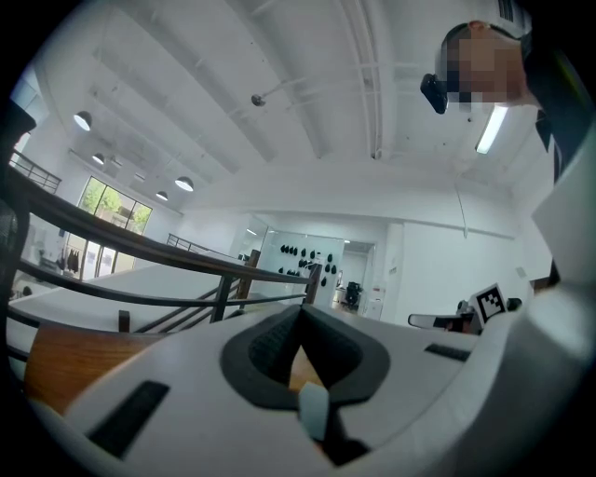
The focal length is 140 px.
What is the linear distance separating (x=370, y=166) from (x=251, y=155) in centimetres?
288.2

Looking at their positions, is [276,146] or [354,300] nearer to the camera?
[276,146]

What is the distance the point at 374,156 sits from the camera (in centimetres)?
223.8

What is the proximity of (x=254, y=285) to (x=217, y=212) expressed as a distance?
8.563 ft

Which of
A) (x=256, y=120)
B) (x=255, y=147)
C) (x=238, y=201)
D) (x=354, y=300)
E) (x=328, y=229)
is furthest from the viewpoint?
(x=354, y=300)

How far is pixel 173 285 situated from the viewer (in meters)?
1.457

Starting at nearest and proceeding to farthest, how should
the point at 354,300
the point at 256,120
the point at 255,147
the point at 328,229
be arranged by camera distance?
1. the point at 256,120
2. the point at 255,147
3. the point at 328,229
4. the point at 354,300

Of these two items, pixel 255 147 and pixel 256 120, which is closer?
pixel 256 120

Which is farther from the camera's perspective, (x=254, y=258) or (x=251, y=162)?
(x=251, y=162)

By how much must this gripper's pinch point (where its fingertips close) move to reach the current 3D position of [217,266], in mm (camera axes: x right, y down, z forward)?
(-408, 96, 521)

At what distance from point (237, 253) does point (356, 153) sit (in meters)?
3.681

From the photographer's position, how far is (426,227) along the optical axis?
65.52 inches

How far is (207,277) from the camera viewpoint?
6.446ft

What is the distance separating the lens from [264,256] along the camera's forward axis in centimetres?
460.9

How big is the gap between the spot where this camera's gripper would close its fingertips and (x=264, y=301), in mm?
1094

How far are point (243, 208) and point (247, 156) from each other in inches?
58.39

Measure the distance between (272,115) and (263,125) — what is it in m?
0.358

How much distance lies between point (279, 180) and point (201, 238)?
10.119 ft

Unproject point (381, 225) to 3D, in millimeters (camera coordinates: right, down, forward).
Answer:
(2322, -305, 3599)

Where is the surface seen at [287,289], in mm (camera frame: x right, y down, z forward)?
(-348, 1640, 4211)

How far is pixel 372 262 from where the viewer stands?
3.460m

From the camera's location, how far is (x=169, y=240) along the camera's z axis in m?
4.793

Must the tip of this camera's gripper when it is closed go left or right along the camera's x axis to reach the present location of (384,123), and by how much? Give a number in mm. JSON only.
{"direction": "right", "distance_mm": 1284}

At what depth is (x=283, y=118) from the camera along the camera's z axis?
7.292 ft

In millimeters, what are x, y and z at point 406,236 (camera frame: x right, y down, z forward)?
(1573, -9, 1753)

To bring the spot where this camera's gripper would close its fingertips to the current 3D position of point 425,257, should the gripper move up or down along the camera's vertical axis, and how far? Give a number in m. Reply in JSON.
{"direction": "down", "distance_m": 0.238}

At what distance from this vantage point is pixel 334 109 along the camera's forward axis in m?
1.817
